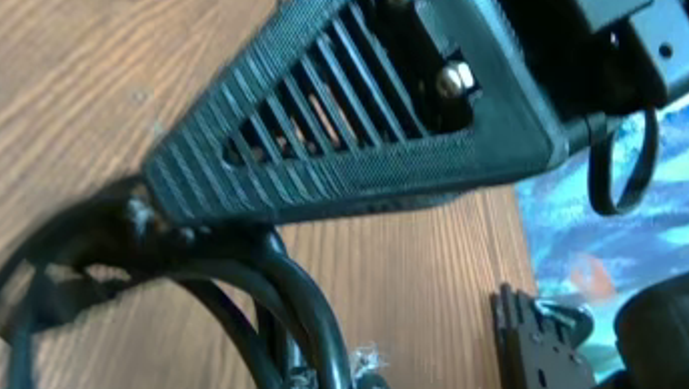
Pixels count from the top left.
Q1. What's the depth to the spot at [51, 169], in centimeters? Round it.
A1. The depth is 38cm.

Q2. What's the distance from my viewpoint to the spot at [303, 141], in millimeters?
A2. Depth: 132mm.

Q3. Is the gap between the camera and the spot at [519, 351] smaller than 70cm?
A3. yes

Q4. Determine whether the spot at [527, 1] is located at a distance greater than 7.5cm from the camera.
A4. yes

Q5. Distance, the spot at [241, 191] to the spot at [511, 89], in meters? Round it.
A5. Straight line: 0.06m.

